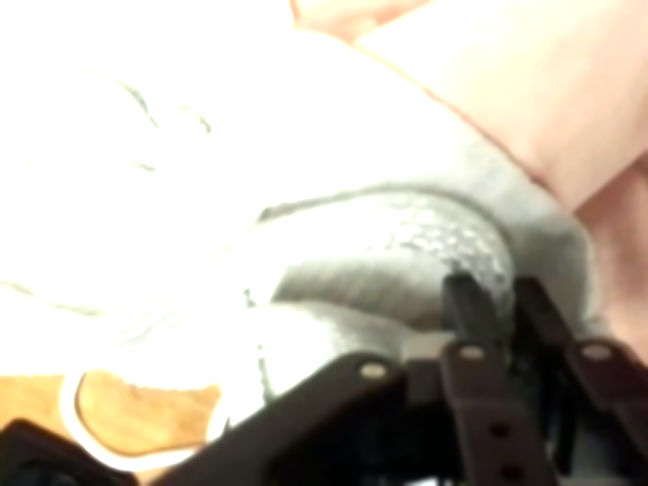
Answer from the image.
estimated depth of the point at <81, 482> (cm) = 36.4
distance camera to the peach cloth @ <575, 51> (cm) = 15.5
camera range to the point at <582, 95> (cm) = 15.7
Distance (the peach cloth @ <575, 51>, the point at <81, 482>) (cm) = 32.0
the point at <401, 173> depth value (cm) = 16.1
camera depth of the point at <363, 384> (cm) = 11.6
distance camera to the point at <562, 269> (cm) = 16.0
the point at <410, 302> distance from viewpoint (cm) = 17.0
